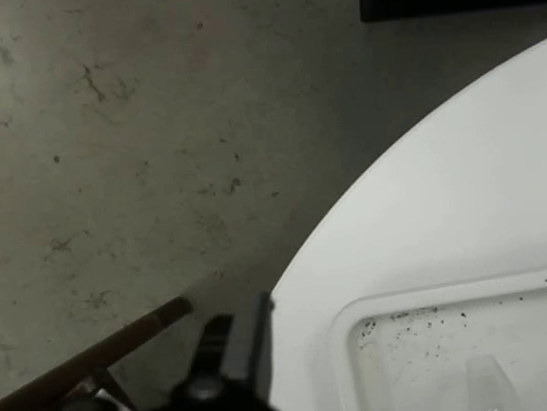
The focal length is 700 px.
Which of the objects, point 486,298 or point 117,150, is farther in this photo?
point 117,150

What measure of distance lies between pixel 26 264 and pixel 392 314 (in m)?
1.079

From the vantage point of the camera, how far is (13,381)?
142.0 centimetres

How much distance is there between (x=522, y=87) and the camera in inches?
17.92

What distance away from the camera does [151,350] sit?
133.5 cm

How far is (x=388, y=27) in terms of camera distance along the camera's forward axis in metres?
1.190

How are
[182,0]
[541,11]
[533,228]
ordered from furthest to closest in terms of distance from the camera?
[182,0]
[541,11]
[533,228]

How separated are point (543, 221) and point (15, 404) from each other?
0.629m

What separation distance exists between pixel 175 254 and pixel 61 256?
0.751 feet

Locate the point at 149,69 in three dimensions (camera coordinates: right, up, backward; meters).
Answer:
(-0.224, 0.246, -1.307)

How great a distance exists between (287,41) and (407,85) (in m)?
0.227

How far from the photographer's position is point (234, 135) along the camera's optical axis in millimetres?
1278

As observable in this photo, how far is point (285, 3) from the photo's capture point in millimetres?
1238

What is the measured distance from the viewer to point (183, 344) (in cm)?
132.1

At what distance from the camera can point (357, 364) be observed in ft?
1.551

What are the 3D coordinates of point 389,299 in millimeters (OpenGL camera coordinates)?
(76, -61, -449)

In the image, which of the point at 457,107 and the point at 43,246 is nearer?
the point at 457,107

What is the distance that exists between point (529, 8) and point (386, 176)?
79.4 cm

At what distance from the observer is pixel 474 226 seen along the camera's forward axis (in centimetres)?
46.5

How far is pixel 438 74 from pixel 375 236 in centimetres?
76.2

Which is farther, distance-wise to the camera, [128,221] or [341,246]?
[128,221]

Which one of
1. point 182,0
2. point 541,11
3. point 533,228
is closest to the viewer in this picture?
point 533,228

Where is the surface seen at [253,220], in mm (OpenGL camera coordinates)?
(-36, -28, -1283)
